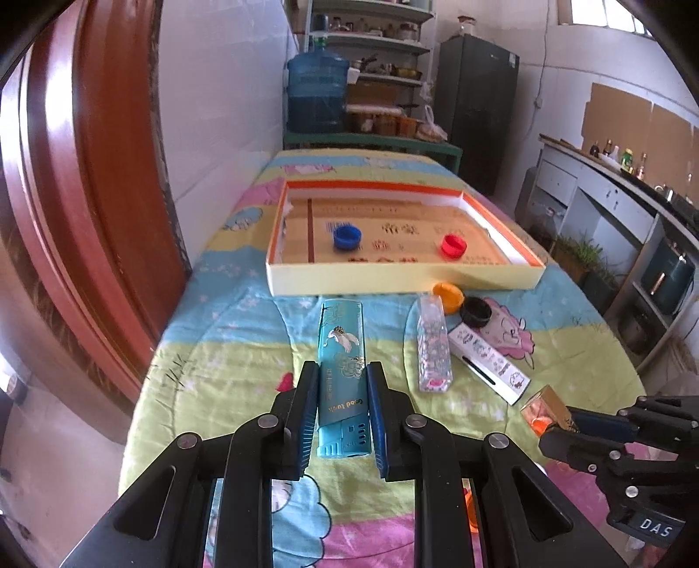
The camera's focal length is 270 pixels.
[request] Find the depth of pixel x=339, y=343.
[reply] Estimated at 12.9 centimeters.
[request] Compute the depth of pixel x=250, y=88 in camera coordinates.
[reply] It's 39.7 centimeters away.
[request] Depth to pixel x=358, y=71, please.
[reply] Its depth is about 109.3 centimeters.
